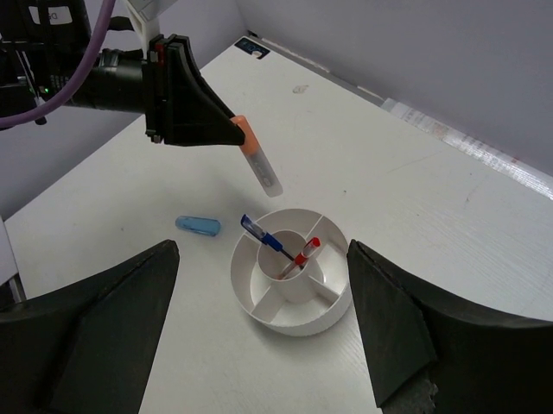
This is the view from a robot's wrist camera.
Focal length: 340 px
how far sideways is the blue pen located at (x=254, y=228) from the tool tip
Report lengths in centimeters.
Left: 1.9cm

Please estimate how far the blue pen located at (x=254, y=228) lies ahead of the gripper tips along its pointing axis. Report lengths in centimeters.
About 14.2cm

